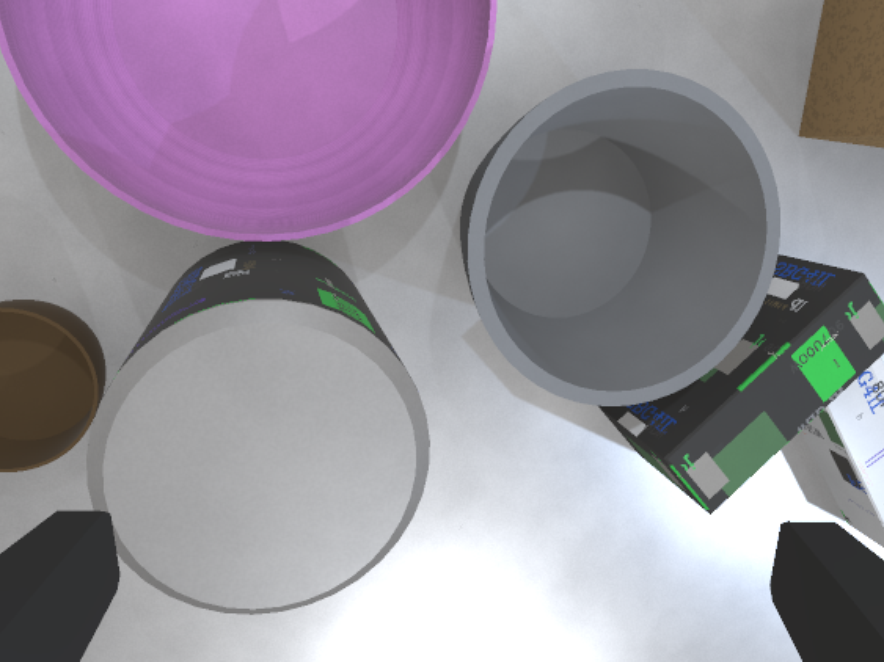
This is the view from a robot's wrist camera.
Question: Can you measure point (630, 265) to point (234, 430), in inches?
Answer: 7.0 inches

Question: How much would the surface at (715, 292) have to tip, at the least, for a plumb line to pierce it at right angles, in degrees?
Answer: 79°

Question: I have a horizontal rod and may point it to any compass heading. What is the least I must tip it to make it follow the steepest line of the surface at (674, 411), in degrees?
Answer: 90°

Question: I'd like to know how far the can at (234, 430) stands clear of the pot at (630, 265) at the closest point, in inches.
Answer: 1.1 inches

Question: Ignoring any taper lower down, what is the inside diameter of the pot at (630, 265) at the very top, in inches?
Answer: 3.7 inches

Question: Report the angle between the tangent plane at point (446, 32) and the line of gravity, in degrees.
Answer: 34°

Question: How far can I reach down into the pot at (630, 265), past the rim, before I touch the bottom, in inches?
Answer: 2.1 inches

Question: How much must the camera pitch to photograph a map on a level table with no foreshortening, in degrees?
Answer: 19°

